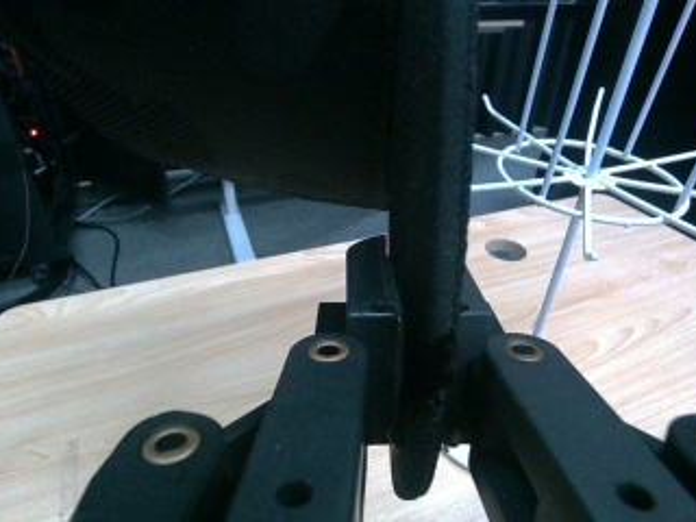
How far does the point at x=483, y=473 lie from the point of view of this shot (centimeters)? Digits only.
7.8
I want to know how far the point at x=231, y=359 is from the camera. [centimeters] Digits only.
41.8
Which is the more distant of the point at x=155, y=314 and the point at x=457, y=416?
point at x=155, y=314
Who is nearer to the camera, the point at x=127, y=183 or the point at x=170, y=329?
point at x=170, y=329
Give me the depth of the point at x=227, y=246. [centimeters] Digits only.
169.4
